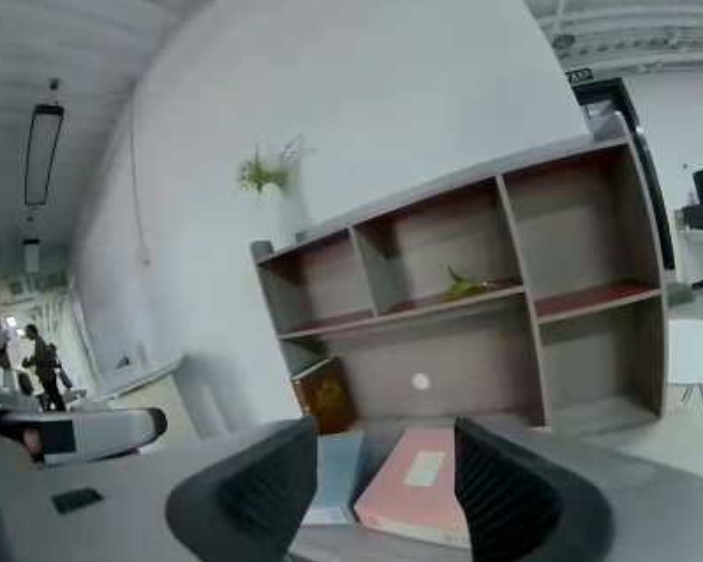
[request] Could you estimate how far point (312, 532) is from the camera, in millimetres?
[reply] Approximately 388 mm.
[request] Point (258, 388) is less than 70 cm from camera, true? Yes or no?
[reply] No
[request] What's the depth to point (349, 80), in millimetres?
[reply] I'd estimate 653 mm.
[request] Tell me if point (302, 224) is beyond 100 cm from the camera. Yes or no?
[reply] No
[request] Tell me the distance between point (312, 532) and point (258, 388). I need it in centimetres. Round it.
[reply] Best guess: 72 cm.
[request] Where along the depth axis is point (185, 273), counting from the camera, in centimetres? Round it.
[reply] Point (185, 273) sits about 117 cm away.
